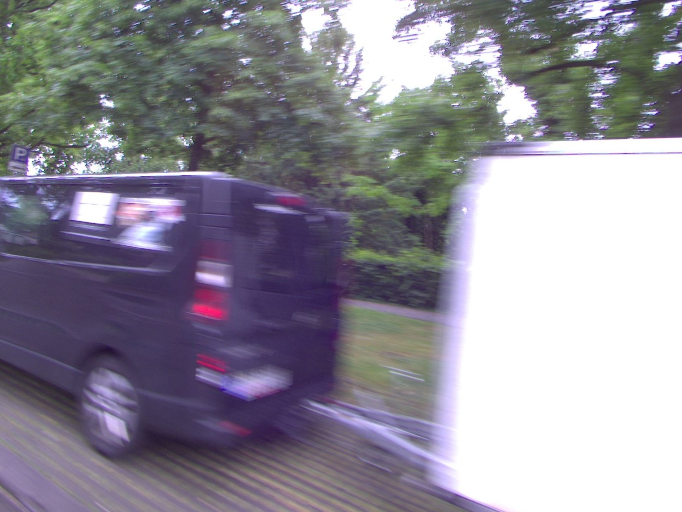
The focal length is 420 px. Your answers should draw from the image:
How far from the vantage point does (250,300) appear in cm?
264

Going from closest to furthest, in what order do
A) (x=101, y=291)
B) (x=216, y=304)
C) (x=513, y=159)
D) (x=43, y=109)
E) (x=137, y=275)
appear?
(x=513, y=159), (x=216, y=304), (x=137, y=275), (x=101, y=291), (x=43, y=109)

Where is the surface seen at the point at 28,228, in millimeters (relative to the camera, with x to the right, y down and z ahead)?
(-2660, -222, 3498)

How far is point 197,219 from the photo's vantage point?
2.46m

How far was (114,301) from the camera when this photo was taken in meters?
2.80

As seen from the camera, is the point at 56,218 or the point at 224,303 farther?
the point at 56,218

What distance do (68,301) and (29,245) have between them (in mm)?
712

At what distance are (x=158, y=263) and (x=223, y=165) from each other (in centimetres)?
1008

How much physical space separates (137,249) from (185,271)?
0.51m

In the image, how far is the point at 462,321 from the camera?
69.8 inches

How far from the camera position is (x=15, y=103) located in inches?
350

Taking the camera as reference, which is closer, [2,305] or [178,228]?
[178,228]

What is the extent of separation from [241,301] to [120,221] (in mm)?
1047

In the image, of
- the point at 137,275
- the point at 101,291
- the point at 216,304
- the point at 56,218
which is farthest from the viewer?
the point at 56,218

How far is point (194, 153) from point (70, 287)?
7834 mm

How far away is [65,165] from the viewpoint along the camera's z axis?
2928 centimetres

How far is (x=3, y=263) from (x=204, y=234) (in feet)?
8.02

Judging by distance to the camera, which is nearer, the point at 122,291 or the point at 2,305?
the point at 122,291

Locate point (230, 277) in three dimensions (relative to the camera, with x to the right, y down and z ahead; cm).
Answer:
(-68, 13, 255)

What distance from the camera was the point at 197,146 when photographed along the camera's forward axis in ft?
33.6

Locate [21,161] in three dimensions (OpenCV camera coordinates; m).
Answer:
(-8.25, -2.33, 10.63)

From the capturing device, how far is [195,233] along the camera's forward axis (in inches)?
96.5

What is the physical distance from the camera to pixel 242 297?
2.60 m
